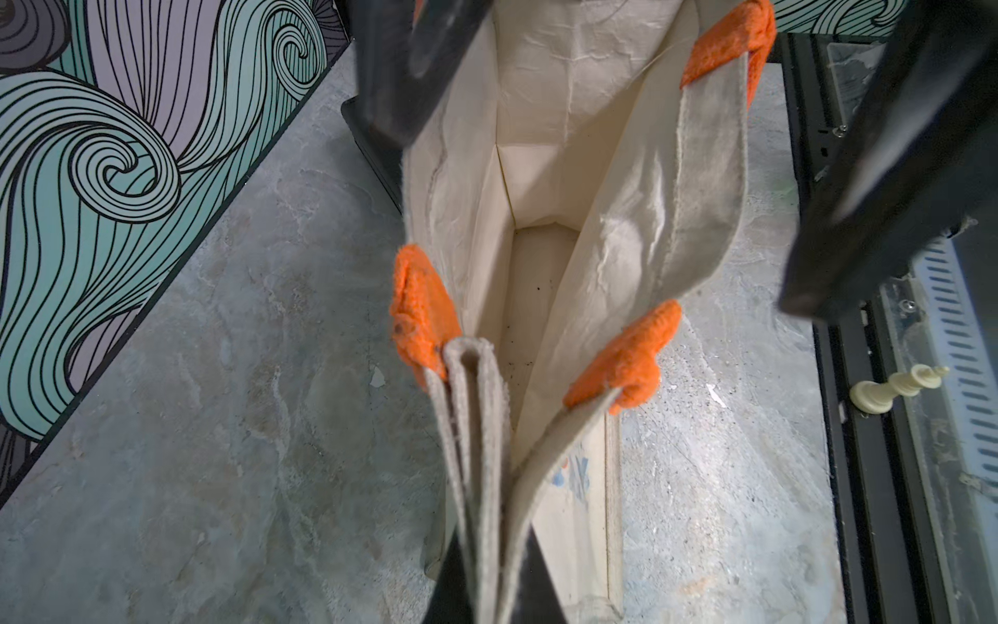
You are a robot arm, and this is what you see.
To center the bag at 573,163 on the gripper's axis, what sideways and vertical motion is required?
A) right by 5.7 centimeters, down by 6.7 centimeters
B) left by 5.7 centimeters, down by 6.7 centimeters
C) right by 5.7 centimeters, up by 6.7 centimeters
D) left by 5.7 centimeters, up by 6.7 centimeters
C
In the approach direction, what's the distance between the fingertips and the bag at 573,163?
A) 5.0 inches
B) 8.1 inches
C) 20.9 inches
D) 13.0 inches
B
